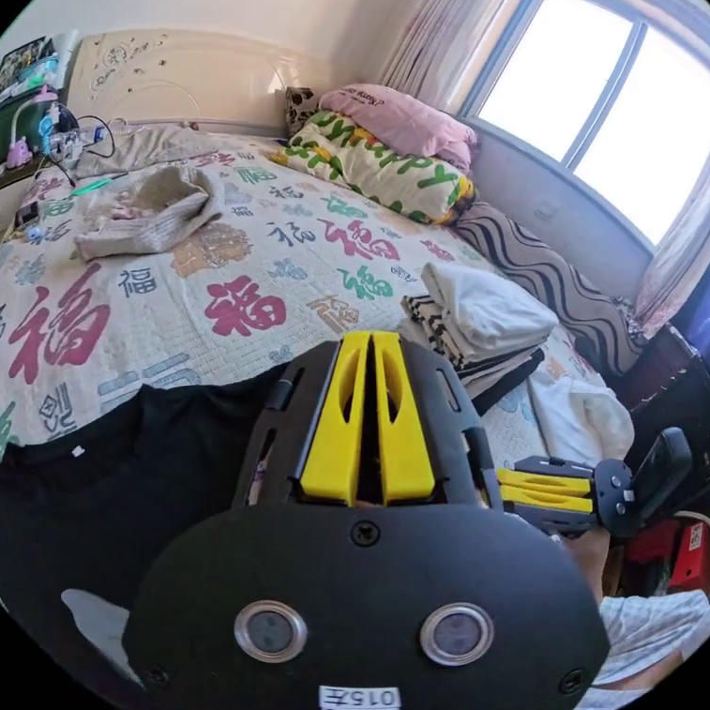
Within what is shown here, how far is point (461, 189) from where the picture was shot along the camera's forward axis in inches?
36.33

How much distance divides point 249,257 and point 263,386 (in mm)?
282

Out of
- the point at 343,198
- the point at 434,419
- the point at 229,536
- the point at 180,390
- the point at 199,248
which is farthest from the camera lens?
the point at 343,198

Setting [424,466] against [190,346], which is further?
[190,346]

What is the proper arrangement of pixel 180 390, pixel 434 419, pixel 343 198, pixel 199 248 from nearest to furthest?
pixel 434 419 → pixel 180 390 → pixel 199 248 → pixel 343 198

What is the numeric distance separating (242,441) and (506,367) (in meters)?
0.422

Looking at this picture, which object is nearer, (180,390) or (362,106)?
(180,390)

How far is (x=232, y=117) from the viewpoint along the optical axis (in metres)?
1.059

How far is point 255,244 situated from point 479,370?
1.608 ft

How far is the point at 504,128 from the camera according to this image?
1.067m

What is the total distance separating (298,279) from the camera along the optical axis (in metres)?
0.471

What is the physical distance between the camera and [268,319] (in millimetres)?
393

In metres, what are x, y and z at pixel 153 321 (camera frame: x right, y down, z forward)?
(-0.290, -0.040, 0.311)

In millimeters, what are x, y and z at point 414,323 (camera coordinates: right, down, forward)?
(100, -53, 433)

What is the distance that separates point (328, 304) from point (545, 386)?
1.696 ft

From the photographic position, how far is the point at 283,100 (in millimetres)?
1146

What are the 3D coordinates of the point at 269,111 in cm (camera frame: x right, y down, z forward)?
(-58.4, -151.6, 115.5)

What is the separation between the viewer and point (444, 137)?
0.887 metres

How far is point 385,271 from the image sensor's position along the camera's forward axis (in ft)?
1.909

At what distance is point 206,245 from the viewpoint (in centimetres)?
44.8

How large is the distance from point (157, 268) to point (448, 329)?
0.496m

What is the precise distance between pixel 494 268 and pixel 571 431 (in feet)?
2.577

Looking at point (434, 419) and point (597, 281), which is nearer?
point (434, 419)
